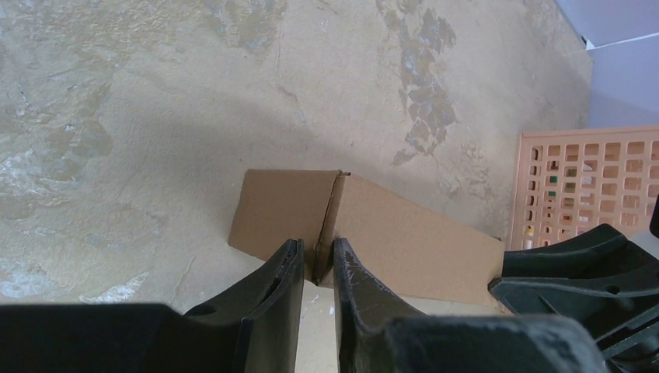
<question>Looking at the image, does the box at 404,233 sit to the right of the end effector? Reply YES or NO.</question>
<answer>YES</answer>
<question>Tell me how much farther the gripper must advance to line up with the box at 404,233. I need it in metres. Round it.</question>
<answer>0.02 m</answer>
